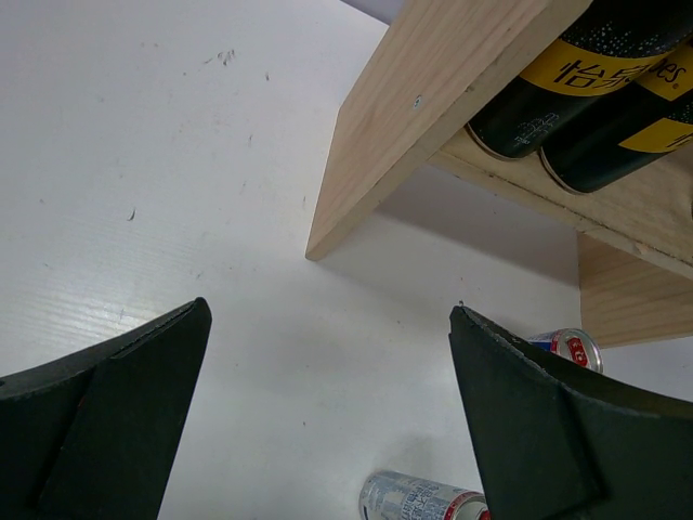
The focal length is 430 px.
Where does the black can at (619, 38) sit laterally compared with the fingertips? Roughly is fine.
12 cm to the right, approximately.

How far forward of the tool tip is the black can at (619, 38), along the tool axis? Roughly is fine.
The black can at (619, 38) is 11 cm ahead.

